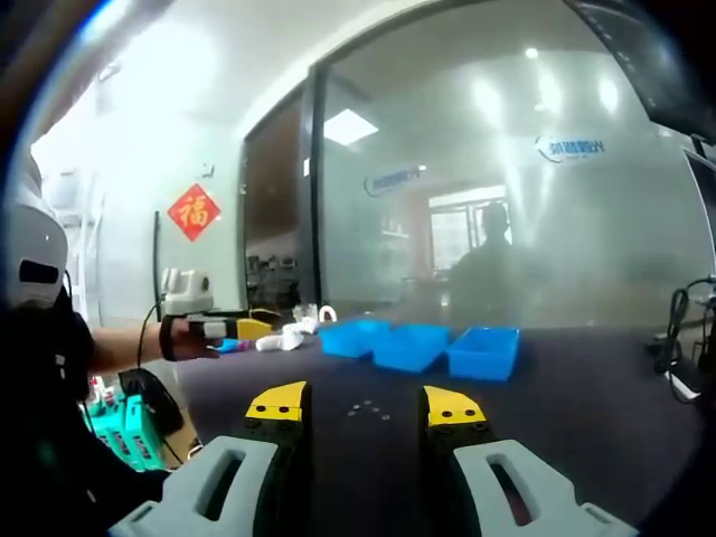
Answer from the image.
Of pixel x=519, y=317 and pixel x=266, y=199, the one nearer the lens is pixel x=519, y=317.
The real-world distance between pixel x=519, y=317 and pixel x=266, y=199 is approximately 1.586 meters.
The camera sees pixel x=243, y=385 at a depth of 0.364 meters.
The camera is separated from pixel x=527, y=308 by 0.573 meters.
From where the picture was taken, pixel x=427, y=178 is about 0.732 meters away.
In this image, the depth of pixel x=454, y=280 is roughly 0.708 meters.
